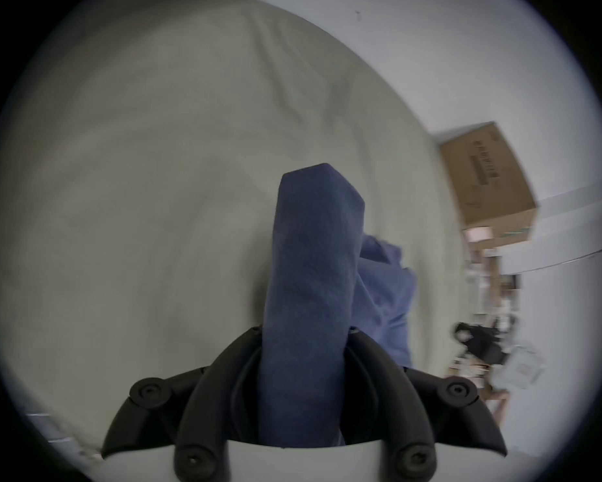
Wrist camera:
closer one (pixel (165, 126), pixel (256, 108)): Pixel (165, 126)
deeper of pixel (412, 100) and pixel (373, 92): Pixel (412, 100)
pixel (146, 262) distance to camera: 93 mm
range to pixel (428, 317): 292 mm
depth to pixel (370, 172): 254 mm
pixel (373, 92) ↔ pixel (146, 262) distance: 641 mm
